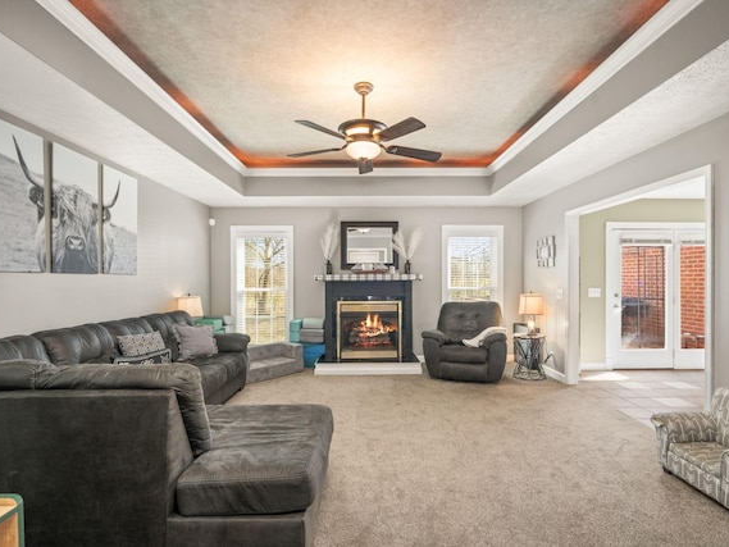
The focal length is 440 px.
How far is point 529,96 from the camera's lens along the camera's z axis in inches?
151

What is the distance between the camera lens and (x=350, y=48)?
2.98m

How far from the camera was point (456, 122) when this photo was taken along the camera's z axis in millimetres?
4506

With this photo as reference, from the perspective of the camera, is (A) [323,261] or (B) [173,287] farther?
(A) [323,261]

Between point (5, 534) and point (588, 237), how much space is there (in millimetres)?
6636

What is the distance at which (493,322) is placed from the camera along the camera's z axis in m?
6.13

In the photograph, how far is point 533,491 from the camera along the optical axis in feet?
8.92

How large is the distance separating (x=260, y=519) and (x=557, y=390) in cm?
430

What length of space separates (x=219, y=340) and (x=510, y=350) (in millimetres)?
4495

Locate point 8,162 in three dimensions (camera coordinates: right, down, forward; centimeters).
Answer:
(-250, -78, 313)

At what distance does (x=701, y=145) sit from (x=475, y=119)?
193 centimetres

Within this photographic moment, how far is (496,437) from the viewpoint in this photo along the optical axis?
143 inches

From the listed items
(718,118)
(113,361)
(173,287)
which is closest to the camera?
(718,118)

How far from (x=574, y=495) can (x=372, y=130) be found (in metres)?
2.91

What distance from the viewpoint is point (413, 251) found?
686 centimetres

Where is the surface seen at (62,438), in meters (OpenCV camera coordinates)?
(-1.26, 0.69, 1.85)

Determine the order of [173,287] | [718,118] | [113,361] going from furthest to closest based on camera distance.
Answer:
1. [173,287]
2. [113,361]
3. [718,118]

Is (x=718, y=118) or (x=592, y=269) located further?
(x=592, y=269)

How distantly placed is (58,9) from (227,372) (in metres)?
3.26

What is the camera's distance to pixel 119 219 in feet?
14.9

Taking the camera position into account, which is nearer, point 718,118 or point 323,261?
point 718,118

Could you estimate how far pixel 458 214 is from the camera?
7.00m

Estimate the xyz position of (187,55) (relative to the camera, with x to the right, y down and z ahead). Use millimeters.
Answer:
(-1258, -1551, 3145)
